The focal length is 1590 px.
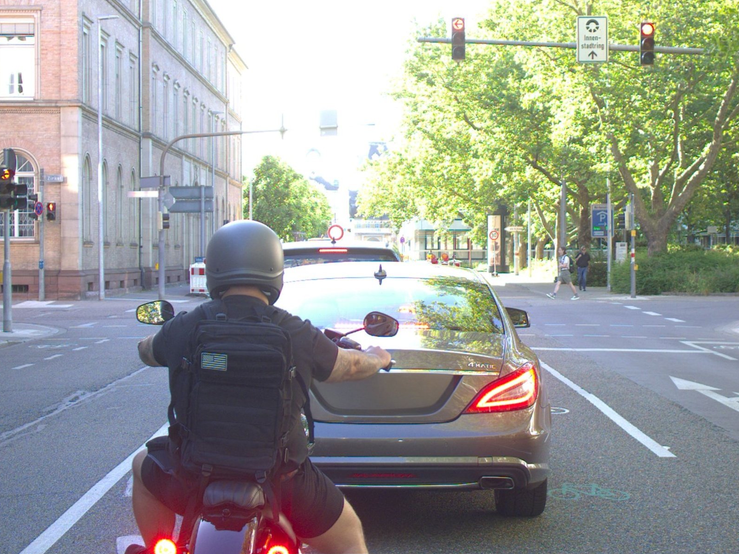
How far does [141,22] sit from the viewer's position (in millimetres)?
57505

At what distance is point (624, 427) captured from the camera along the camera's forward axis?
13715 millimetres

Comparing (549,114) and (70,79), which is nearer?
(70,79)

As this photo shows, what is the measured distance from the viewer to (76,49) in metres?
48.4

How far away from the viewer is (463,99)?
245 ft

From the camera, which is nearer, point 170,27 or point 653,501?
point 653,501

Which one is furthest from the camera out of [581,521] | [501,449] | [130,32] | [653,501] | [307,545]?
[130,32]

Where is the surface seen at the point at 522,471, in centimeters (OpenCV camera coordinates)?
(76, 96, 790)

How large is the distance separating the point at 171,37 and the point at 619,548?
186 feet

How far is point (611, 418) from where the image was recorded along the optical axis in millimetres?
14493

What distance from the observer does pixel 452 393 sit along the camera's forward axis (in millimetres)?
7941

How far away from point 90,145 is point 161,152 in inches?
490

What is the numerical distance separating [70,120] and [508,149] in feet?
94.7

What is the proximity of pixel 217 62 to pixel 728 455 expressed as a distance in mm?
69721

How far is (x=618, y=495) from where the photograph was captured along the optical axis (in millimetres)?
9886

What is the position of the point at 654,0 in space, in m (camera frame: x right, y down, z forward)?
(9.27, -8.96, 51.53)

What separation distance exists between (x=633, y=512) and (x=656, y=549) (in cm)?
119

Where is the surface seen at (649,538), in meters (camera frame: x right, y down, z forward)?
(1.51, 1.40, 8.53)

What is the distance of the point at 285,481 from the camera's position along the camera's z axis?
4.86 metres

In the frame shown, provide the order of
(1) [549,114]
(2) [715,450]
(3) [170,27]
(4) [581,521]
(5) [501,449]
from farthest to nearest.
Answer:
(1) [549,114] > (3) [170,27] > (2) [715,450] > (4) [581,521] > (5) [501,449]

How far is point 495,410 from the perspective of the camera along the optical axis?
788cm

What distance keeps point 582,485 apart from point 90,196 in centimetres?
3945

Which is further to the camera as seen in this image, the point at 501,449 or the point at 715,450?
the point at 715,450
